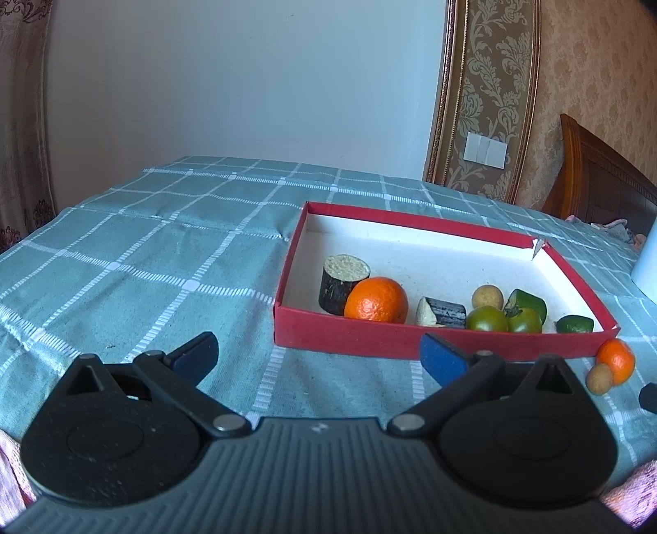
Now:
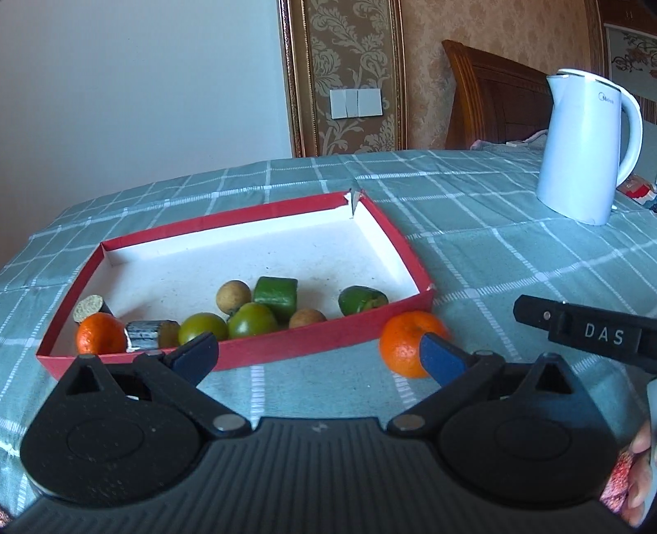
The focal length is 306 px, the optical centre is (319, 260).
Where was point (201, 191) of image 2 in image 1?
[366, 188]
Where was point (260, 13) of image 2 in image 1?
[424, 39]
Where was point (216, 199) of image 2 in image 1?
[389, 201]
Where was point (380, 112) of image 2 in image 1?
[502, 166]
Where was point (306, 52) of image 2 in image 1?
[458, 90]
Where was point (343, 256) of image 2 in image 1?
[536, 288]
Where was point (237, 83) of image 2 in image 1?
[390, 97]
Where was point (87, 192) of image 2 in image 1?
[205, 148]
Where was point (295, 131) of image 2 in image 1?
[431, 160]
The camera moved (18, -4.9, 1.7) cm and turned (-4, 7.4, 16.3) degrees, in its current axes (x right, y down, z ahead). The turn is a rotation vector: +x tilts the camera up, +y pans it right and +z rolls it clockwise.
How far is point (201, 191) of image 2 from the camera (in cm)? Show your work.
Match in image 1: (366, 188)
Lens distortion: too large to triangulate
Depth ≈ 50.2 cm
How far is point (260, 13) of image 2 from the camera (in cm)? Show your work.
Match in image 1: (424, 39)
Lens distortion: too large to triangulate
Depth ≈ 61.9 cm
